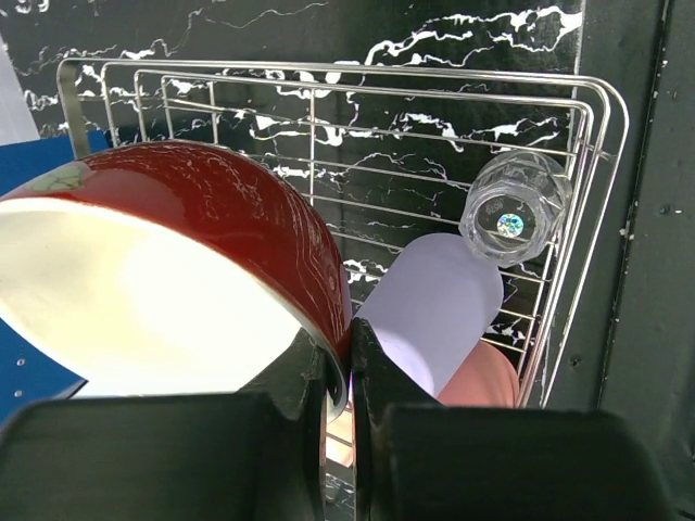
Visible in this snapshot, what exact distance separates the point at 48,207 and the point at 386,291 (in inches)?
8.27

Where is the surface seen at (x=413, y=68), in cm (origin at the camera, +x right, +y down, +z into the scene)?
(4.4, -13.6, 29.2)

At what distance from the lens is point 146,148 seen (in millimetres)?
114

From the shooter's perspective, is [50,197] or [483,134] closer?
[50,197]

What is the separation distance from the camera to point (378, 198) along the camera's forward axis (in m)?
0.36

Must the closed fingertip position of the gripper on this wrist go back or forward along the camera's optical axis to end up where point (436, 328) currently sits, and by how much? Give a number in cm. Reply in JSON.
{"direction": "forward", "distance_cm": 8.8}

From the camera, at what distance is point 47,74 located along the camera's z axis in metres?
0.54

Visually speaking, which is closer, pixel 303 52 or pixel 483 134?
pixel 483 134

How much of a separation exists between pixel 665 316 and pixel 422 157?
0.20 meters

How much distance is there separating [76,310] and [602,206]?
29.0 cm

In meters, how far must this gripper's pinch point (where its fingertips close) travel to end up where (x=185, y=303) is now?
0.07

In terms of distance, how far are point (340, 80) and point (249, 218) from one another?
268 millimetres

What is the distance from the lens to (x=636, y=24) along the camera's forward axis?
229 millimetres

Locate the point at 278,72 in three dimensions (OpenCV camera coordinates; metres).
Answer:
(-0.060, -0.164, 0.360)

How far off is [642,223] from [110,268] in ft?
0.96

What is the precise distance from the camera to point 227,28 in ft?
1.21

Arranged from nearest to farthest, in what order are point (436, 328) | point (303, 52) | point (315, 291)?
point (315, 291)
point (436, 328)
point (303, 52)

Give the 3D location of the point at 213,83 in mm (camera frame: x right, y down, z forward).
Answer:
(-130, -174, 402)

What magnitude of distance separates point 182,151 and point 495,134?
234 mm

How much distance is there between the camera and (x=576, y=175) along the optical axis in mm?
271

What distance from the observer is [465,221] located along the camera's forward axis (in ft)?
0.78

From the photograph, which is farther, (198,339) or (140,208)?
(198,339)

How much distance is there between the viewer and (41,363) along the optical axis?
1.577ft

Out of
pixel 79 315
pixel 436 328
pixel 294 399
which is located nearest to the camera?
pixel 294 399

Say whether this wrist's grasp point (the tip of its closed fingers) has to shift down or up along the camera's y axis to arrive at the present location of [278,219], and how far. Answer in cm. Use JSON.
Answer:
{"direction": "up", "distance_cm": 3.1}

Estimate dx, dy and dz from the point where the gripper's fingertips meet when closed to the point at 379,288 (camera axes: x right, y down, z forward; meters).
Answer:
(0.022, -0.003, 0.138)

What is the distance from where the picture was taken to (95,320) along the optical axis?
6.15 inches
